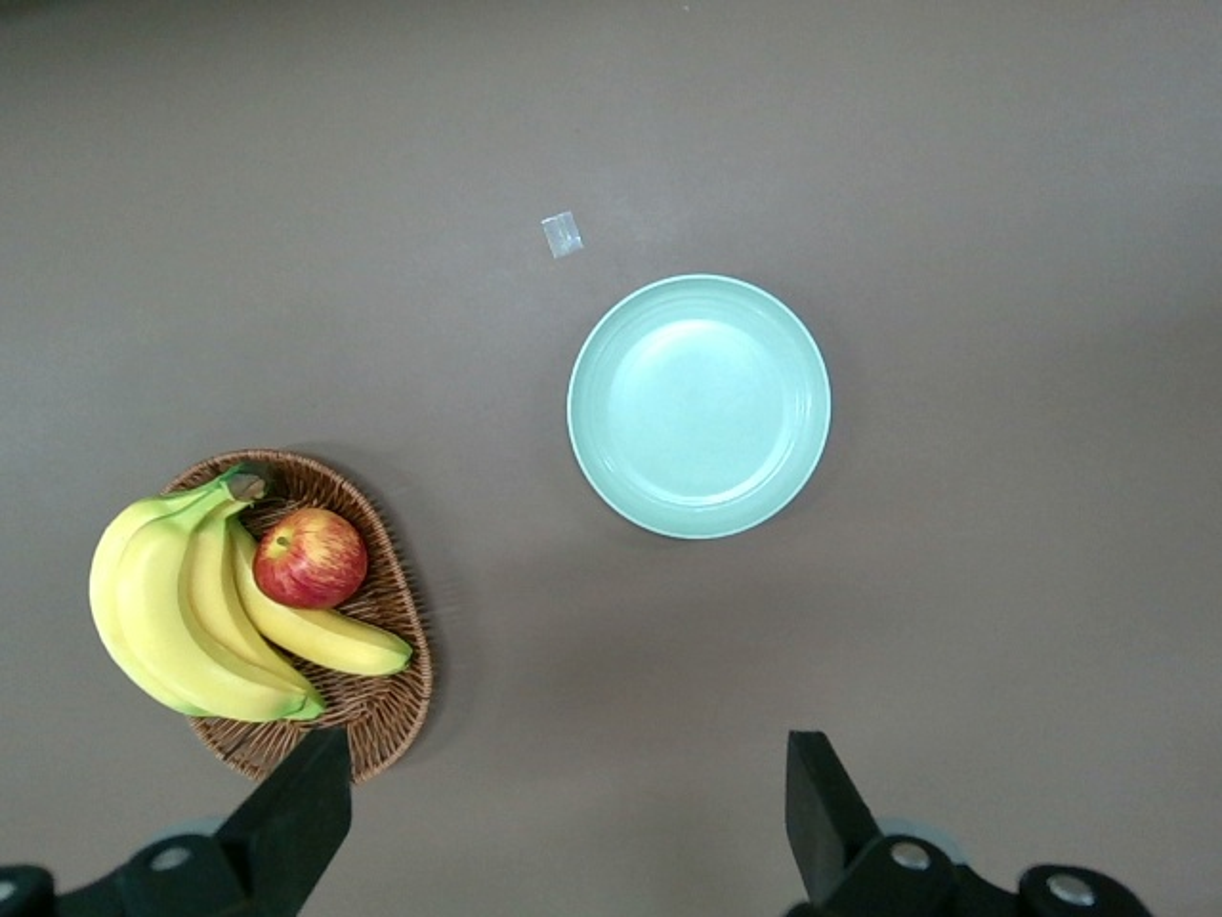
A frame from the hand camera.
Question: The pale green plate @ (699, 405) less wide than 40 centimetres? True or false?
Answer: True

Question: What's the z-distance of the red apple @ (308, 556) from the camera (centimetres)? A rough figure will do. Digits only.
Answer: 52

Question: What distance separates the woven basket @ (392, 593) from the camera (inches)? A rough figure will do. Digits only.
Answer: 23

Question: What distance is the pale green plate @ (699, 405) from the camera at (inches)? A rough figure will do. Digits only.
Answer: 23

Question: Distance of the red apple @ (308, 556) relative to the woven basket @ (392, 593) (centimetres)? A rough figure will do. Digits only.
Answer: 7

